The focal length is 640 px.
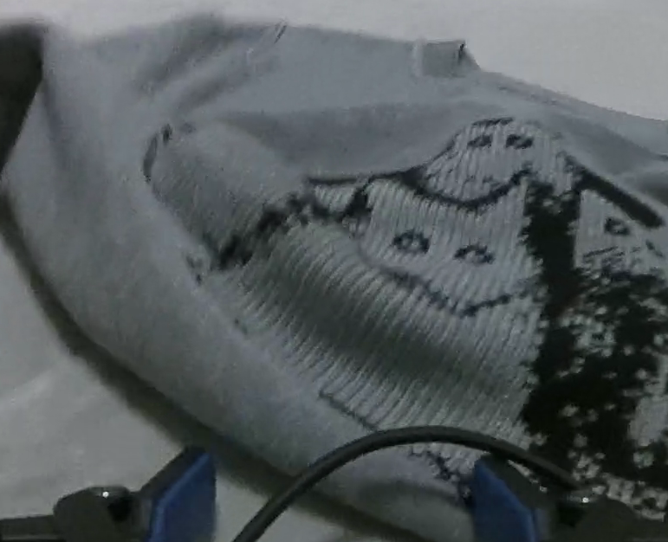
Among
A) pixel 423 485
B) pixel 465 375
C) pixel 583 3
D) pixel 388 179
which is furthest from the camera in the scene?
pixel 583 3

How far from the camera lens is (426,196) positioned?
7.80 inches

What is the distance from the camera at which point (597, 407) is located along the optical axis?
15.8cm

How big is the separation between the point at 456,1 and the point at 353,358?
1.482 feet

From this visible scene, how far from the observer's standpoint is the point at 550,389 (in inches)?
6.33

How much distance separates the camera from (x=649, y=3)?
0.633 m

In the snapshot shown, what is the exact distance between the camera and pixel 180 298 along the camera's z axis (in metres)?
0.162

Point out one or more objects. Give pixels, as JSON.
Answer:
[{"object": "black cable", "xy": [289, 493]}, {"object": "grey-blue knitted sweater", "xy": [423, 253]}]

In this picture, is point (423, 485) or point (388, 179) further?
point (388, 179)

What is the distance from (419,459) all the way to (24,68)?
0.724ft

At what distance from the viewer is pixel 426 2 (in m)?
0.502

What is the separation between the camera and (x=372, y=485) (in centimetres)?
13.7

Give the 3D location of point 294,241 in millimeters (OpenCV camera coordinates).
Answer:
(-10, -7, 163)

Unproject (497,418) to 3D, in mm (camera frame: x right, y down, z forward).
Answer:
(43, 38, 161)

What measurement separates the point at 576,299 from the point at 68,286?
0.499 ft

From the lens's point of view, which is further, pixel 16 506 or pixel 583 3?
pixel 583 3

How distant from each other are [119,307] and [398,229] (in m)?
0.084

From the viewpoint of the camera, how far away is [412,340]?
157 mm
